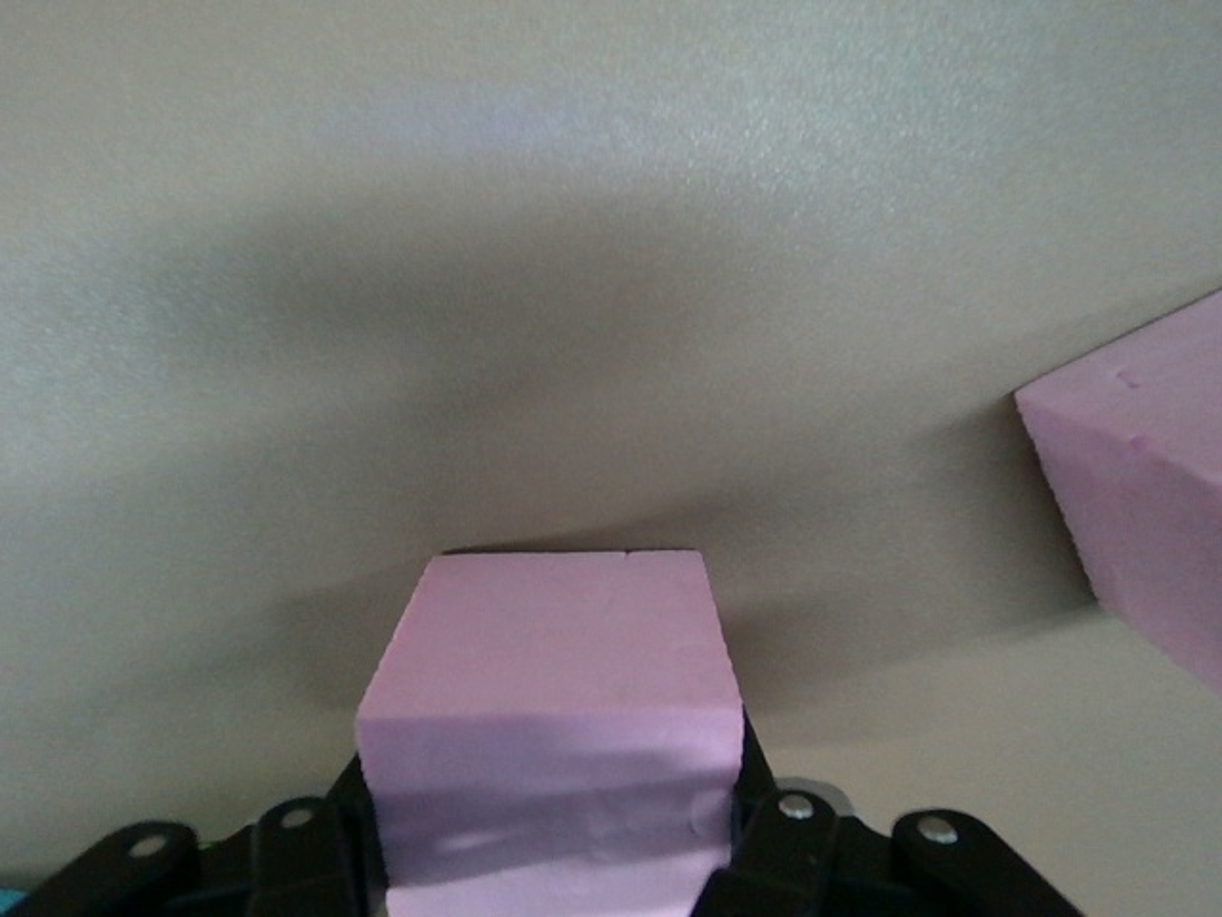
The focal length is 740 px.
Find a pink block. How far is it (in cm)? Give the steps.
Pixel: (548, 721)
Edge pixels: (358, 734), (741, 734)
Size in pixels = 741 - 358 = 383 px
Actual size ≈ 6.2 cm
Distance = focal length × actual size / size in pixels = 740 × 6.2 / 383 = 12.0 cm
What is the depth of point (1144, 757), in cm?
18.7
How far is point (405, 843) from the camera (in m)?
0.123
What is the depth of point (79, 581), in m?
0.175
